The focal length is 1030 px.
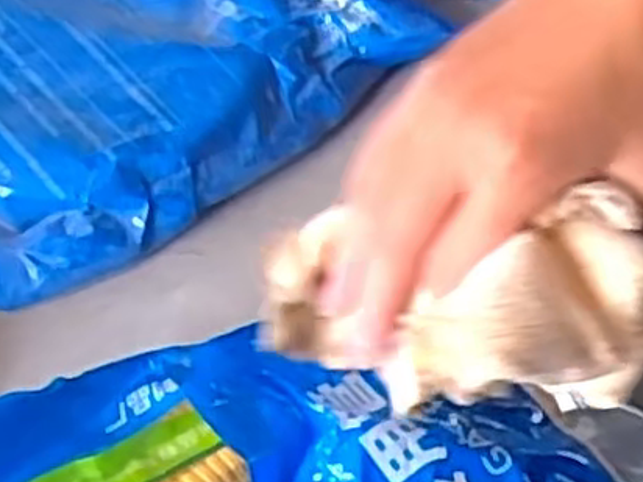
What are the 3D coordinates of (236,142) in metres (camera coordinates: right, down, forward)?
(-0.043, -0.050, 0.517)

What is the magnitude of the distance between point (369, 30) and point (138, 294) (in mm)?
186

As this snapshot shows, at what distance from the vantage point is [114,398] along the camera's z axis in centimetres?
44.1

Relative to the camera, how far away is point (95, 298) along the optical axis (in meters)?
0.50

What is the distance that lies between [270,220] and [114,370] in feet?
0.41

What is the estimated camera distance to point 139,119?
510 millimetres

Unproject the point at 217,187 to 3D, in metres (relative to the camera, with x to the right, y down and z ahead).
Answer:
(-0.052, -0.027, 0.515)

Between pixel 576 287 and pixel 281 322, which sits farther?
pixel 281 322

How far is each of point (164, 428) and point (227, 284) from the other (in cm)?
11.9

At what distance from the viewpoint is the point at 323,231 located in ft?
1.15

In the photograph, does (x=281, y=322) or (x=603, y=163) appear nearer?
(x=603, y=163)

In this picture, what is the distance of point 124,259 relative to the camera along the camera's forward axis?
50.1 centimetres

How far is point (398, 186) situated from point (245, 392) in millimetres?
94

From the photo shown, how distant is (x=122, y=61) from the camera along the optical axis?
1.745 ft

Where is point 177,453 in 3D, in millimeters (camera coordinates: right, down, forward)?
(-56, 81, 395)

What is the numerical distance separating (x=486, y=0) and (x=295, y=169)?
0.506ft

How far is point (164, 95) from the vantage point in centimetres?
51.7

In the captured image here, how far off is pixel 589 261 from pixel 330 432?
105mm

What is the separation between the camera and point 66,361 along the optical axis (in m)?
0.49

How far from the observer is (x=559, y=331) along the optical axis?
27.4cm
